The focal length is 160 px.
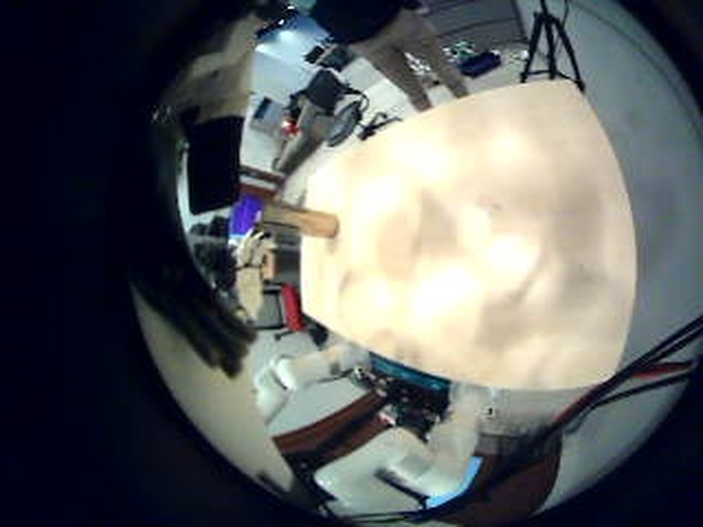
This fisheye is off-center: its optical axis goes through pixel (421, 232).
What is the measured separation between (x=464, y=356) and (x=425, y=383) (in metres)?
0.230

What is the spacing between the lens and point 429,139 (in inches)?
16.64

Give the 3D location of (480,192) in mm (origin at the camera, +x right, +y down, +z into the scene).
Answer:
(122, -86, 338)

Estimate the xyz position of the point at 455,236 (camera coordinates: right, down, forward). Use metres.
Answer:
(0.071, 0.008, 0.351)

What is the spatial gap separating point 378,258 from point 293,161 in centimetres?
377.0

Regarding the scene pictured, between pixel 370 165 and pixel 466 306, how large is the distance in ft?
1.691

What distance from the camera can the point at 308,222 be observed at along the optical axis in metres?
0.477

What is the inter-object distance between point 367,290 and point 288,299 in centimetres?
160.6

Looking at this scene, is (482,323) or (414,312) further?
(414,312)

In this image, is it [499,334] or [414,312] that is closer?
[499,334]

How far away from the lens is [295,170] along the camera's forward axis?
310.3 centimetres

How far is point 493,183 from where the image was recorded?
32.6cm

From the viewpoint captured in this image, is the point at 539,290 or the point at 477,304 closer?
the point at 539,290

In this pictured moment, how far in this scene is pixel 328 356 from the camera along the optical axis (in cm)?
42.9

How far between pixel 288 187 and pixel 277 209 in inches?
160.75

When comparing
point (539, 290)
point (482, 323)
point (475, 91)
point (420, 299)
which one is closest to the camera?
point (539, 290)

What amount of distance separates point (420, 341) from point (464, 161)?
0.445 m

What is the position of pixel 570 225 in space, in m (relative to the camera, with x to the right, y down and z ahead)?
(0.273, -0.013, 0.242)

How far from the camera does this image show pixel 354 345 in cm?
51.5

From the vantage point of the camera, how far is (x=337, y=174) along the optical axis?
63.8 centimetres

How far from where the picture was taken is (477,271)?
0.319 m

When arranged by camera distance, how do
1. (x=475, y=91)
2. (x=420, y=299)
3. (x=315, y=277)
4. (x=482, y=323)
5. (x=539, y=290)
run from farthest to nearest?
(x=475, y=91) → (x=315, y=277) → (x=420, y=299) → (x=482, y=323) → (x=539, y=290)

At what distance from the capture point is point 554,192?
0.262m
